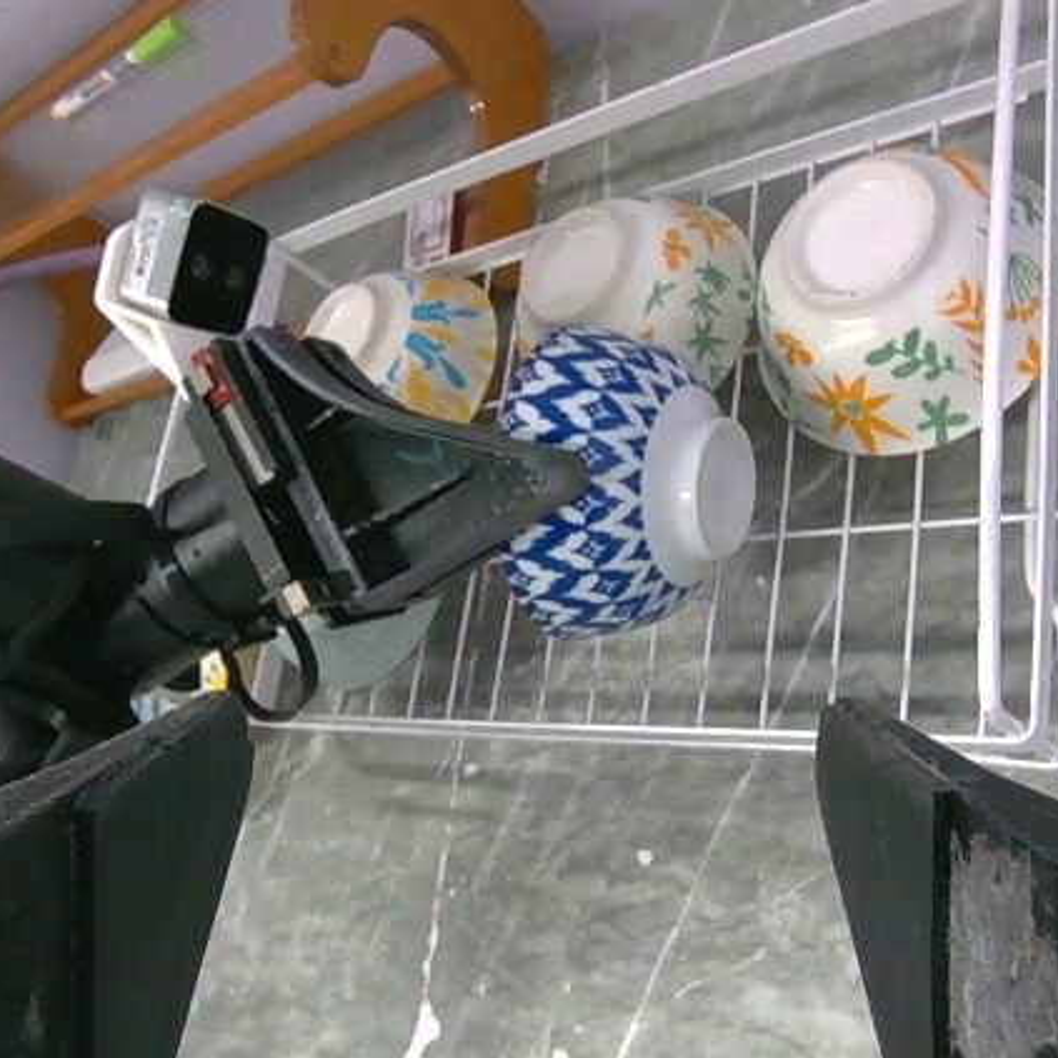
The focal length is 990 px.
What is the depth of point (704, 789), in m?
0.423
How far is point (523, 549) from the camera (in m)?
0.322
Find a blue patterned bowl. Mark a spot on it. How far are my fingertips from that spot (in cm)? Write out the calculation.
Where the fingertips would meet: at (548, 704), depth ≈ 14.9 cm
Blue patterned bowl: at (619, 556), depth ≈ 32.4 cm
Ahead = object depth - fingertip depth = 32.4 - 14.9 = 17.5 cm
Right of the fingertips ≈ 2.0 cm
Down from the fingertips ≈ -2.9 cm
Straight-line distance = √(ahead² + right² + down²) = √(17.5² + 2.0² + (-2.9)²) = 17.9 cm
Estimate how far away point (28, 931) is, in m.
0.085
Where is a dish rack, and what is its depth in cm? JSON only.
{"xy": [919, 586], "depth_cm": 39.3}
